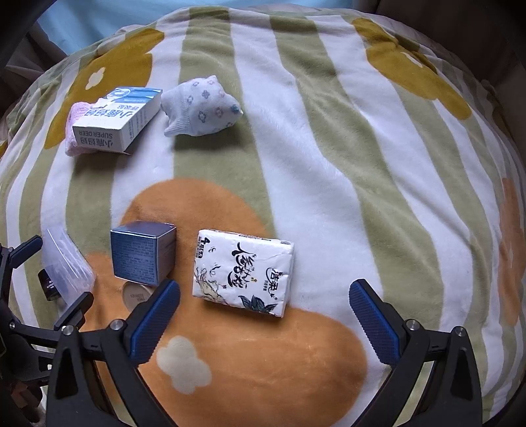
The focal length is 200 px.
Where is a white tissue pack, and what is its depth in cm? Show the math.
Pixel: (243, 272)
Edge pixels: (236, 307), (248, 235)
Apparent size = sqrt((248 - 236)^2 + (307 - 235)^2) = 73 px
Actual size ≈ 4.6 cm
Depth = focal length * actual size / apparent size = 200 * 4.6 / 73 = 12.6 cm
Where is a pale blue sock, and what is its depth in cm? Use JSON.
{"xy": [201, 106], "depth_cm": 13.1}
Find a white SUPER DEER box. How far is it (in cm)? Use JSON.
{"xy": [118, 121], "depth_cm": 12.2}
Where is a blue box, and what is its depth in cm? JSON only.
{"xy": [143, 256], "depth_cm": 10.9}
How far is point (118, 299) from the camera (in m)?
0.135
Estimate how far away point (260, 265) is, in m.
0.118
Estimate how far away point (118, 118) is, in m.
0.123
